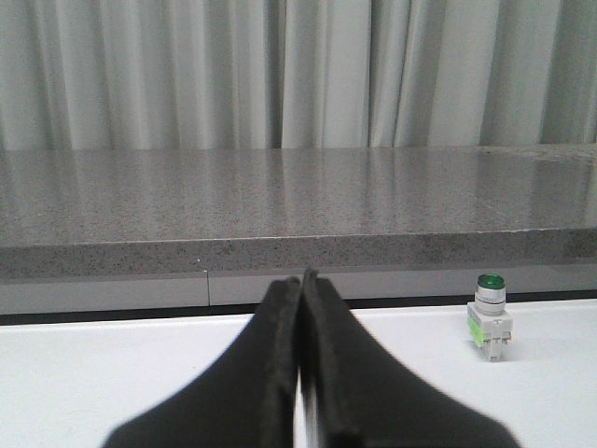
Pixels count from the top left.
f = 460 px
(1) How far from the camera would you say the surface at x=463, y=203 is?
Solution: It's roughly 654 mm from the lens.
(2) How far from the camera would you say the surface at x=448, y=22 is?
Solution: It's roughly 1114 mm from the lens.
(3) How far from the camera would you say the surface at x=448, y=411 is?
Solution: It's roughly 63 mm from the lens.
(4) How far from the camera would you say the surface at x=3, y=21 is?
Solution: It's roughly 1012 mm from the lens.
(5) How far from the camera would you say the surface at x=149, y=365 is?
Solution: It's roughly 449 mm from the lens.
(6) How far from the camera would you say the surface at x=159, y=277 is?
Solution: It's roughly 523 mm from the lens.
